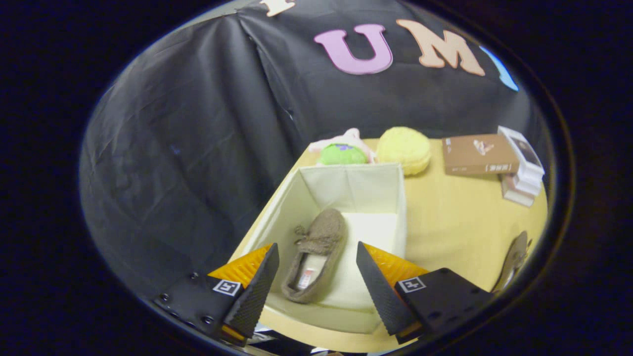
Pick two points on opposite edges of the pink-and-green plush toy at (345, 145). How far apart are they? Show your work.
Actual span ~ 18.5 cm
Edge pixels: (308, 147), (367, 145)
Apparent span = sqrt((367 - 308)**2 + (147 - 145)**2) = 59 px
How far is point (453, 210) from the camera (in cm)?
29.0
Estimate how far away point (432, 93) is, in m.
0.443
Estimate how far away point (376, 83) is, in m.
0.525
